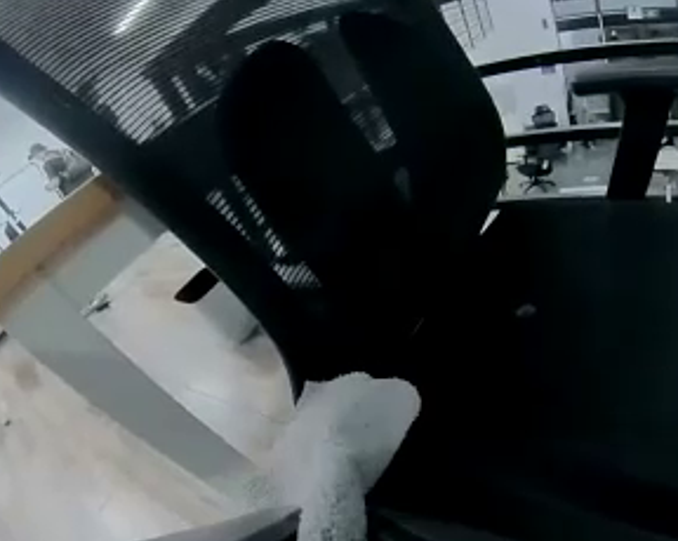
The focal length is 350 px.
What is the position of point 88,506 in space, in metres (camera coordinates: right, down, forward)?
(-0.970, 0.864, 0.997)

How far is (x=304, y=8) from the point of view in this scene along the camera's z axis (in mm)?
292

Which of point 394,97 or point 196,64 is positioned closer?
point 196,64

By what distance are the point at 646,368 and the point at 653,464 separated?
0.095m

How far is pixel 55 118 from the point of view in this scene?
18.1 cm

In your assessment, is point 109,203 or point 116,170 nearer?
point 116,170

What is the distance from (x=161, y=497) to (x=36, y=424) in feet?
4.426

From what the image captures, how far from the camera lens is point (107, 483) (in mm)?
1058

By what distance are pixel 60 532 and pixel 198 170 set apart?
1628 mm

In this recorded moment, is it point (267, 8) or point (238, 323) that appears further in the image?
point (238, 323)

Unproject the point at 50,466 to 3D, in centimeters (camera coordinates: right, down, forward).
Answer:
(-138.9, 88.0, 124.7)

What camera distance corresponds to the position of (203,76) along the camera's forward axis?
23.4 centimetres

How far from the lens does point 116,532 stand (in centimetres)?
87.5

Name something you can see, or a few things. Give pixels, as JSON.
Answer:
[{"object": "cloth", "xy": [344, 443]}]

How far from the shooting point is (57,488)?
1.129 meters

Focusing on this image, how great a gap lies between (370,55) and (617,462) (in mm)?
415

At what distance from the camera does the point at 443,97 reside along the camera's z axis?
385 mm

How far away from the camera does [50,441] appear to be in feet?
4.586
